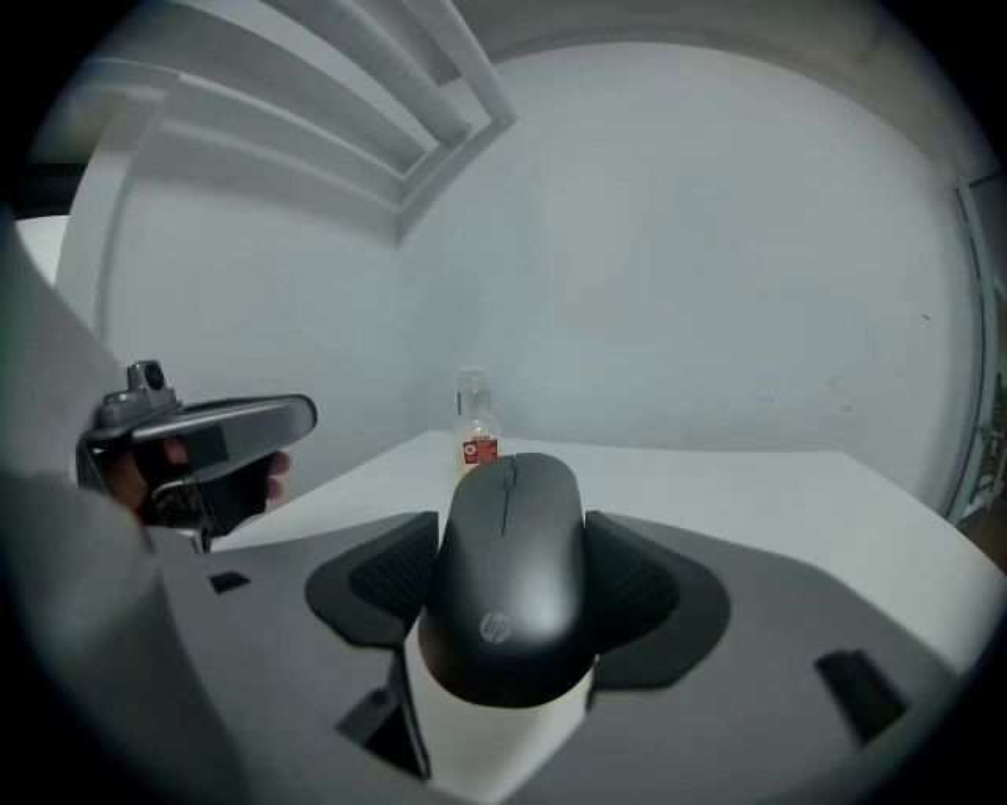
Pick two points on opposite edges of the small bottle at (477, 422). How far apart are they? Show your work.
Actual size ≈ 5.3 cm
Edge pixels: (455, 422), (497, 422)
Size in the image = 497 - 455 = 42 px
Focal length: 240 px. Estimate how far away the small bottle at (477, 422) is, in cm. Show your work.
Depth = focal length · actual size / size in the image = 240 · 5.3 / 42 = 30.3 cm
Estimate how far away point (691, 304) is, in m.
0.542
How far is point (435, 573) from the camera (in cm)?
8.0
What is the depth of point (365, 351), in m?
0.797
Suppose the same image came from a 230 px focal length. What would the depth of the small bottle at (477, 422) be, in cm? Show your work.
Depth = focal length · actual size / size in the image = 230 · 5.3 / 42 = 29.0 cm
